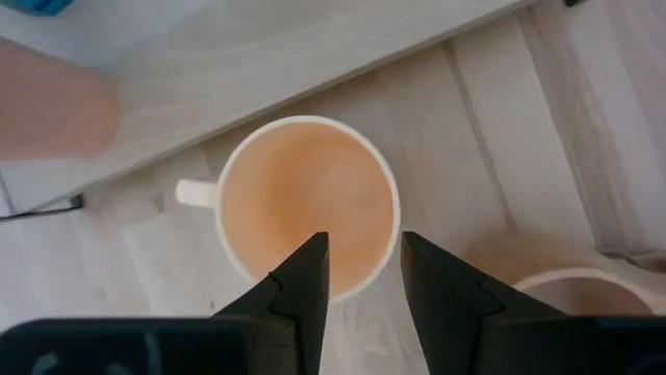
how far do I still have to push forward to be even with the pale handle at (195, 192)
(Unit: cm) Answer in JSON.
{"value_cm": 6.7}
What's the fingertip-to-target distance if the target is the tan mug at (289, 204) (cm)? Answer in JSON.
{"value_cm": 10.4}
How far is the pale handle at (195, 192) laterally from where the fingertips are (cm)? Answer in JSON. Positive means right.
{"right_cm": -8.3}
